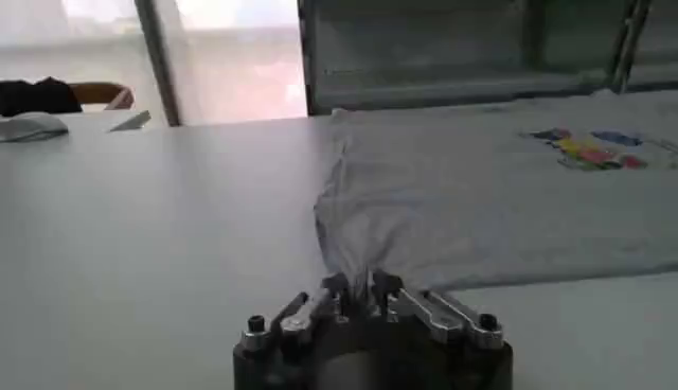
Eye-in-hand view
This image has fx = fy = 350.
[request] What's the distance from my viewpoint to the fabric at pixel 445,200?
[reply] Depth: 32.4 cm.
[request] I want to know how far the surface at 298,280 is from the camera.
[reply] Around 24.0 cm.
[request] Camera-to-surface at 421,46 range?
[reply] 144.1 cm or so.
